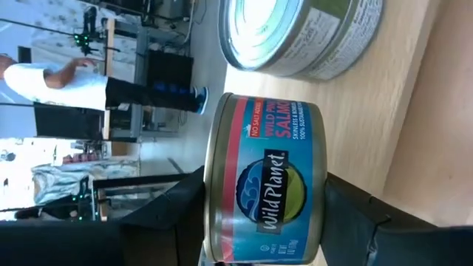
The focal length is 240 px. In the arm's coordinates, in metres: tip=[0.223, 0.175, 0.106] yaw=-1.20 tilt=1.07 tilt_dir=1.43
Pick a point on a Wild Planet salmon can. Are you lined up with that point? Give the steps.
Wild Planet salmon can: at (267, 181)
Where the gripper would land if lowered straight down: (353, 171)
Error right in the picture ≈ 0.024 m (measured parallel to the ground, though from here the point appears left of the landing spot)
Error up in the picture ≈ 0.000 m
Picture right, in the arm's axes = (cos(yaw), sin(yaw)) = (cos(-1.20), sin(-1.20)) = (0.362, -0.932)
Picture up, in the arm's axes = (-sin(yaw), cos(yaw)) = (0.932, 0.362)
Move = error right * picture right + error up * picture up = 0.024 * (0.362, -0.932) + 0.000 * (0.932, 0.362) = (0.009, -0.022) m
Target = tip + move = (0.223, 0.175) + (0.009, -0.022) = (0.232, 0.153) m
Distance to move = sqrt(0.009^2 + (-0.022)^2) = 0.024 m
Lined up (within 0.02 m)? 0.024 >= 0.02, so no
